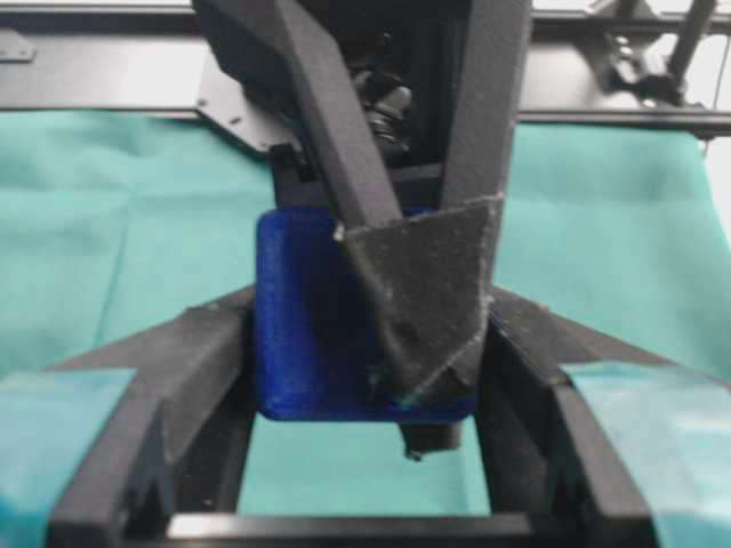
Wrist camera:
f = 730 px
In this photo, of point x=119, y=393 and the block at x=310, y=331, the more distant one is the block at x=310, y=331.
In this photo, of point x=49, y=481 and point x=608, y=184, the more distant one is point x=608, y=184.
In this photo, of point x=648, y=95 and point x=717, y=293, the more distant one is point x=648, y=95.
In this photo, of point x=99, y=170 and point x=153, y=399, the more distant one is point x=99, y=170.
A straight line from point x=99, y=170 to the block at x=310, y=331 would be 50.0 centimeters long.
